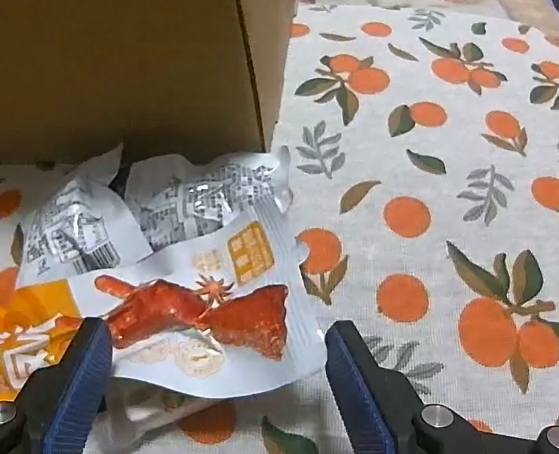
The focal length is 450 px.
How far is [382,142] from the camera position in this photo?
21.2cm

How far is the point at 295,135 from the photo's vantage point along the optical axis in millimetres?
220

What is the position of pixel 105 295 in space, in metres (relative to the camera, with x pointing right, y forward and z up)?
(-0.065, 0.157, -0.026)

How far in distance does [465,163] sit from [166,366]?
0.160 meters

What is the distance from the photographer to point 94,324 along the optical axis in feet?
0.354

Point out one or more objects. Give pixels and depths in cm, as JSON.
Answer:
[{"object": "cardboard box", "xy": [84, 20], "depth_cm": 14.5}, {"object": "white chicken packet", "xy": [199, 311], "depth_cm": 14.5}]

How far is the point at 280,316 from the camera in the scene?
0.130m

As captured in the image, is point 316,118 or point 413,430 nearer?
point 413,430

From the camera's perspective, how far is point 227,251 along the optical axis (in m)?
0.162

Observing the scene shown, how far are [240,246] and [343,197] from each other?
57mm

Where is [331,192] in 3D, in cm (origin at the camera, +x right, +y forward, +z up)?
(2.3, 19.6, 1.5)

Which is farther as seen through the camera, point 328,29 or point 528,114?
point 328,29

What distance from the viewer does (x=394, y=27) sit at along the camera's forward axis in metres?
0.278

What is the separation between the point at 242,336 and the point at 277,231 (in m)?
0.044

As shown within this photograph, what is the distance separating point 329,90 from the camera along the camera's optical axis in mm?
240

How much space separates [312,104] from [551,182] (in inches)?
5.18

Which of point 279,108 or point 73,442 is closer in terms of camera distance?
point 73,442

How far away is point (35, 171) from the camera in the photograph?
0.222m
